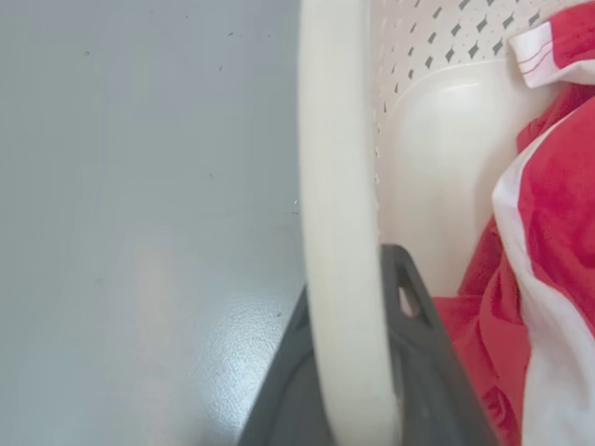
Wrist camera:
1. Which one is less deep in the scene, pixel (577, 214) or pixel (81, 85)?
Pixel (577, 214).
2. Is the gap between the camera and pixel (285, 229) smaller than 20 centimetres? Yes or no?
No.
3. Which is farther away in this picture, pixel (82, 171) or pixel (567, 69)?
Pixel (82, 171).
